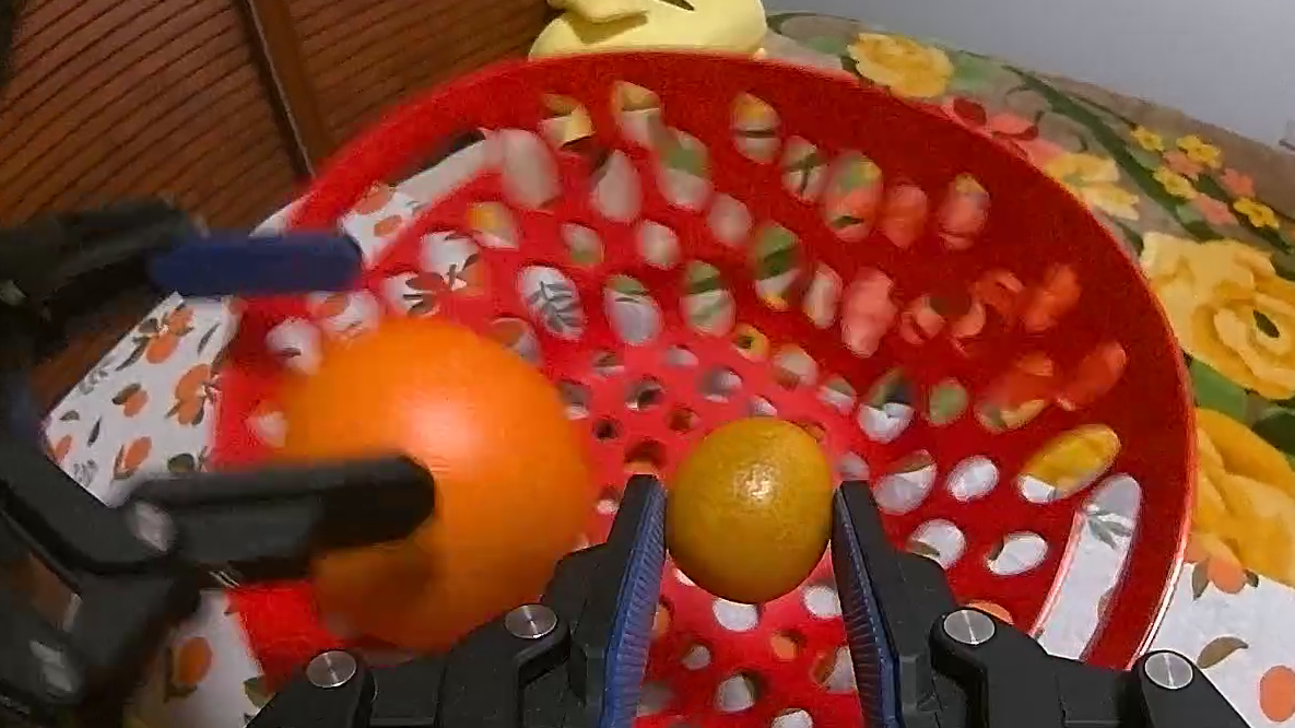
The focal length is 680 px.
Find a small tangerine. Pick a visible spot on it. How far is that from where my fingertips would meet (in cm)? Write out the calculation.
Where the fingertips would meet: at (751, 508), depth ≈ 12.9 cm
Small tangerine: at (756, 512), depth ≈ 11.3 cm
Ahead = object depth - fingertip depth = 11.3 - 12.9 = -1.6 cm
Right of the fingertips ≈ 0.1 cm
Down from the fingertips ≈ -0.4 cm
Total distance = √(ahead² + right² + down²) = √((-1.6)² + 0.1² + (-0.4)²) = 1.7 cm
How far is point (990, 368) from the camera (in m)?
0.184
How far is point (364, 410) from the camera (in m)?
0.126
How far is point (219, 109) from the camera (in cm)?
59.9
